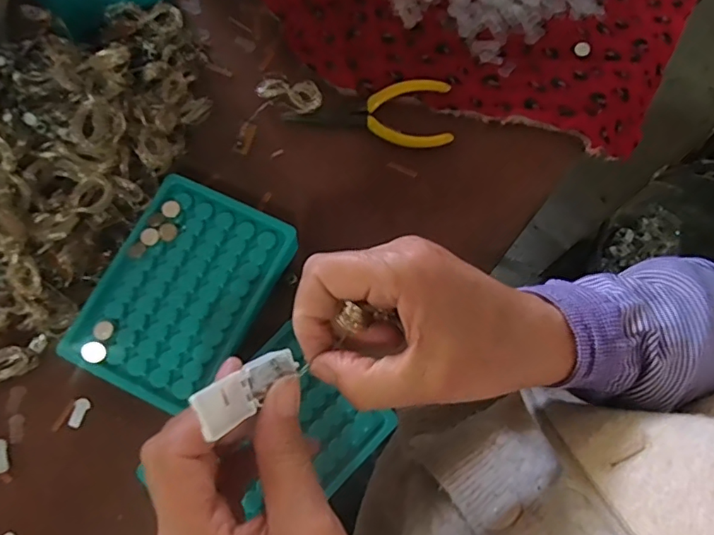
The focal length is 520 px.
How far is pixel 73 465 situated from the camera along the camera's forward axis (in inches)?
12.78

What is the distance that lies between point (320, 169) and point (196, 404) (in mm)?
217

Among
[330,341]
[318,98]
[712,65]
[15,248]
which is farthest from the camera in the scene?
[712,65]

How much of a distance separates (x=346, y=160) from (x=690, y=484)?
10.89 inches

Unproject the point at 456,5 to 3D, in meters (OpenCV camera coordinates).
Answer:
(0.080, -0.209, 0.412)

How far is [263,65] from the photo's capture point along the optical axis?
0.402 metres

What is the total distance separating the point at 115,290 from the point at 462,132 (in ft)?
0.857

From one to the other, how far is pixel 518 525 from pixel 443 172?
23.1 centimetres

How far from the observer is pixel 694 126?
0.562 metres

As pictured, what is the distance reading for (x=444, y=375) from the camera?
22.3 centimetres

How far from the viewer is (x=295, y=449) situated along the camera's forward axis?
22.2 cm

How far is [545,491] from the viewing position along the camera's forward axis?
0.286 m

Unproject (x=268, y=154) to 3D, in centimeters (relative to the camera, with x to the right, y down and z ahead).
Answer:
(-6.5, -8.3, 38.0)

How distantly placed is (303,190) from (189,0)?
19.6 centimetres

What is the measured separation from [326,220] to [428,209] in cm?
7.1

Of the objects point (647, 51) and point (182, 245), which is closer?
point (182, 245)

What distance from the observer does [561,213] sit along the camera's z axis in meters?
0.843

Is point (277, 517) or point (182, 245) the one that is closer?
point (277, 517)

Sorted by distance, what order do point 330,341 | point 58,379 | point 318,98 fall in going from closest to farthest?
point 330,341 < point 58,379 < point 318,98

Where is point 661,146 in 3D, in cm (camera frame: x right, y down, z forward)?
(36.9, -14.7, 62.0)

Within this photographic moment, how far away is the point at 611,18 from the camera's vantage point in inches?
16.16

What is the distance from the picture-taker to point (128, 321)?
32.3 centimetres

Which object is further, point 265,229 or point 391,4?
point 391,4
